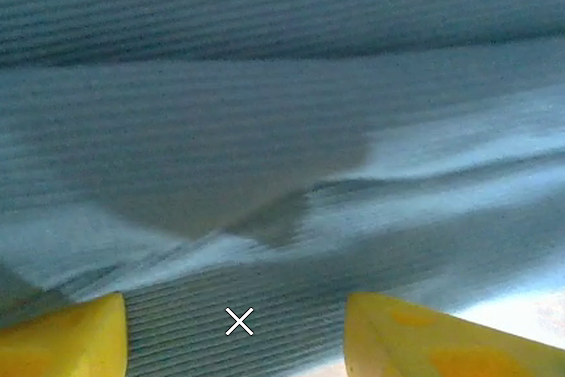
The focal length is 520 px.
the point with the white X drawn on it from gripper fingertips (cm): 0.2
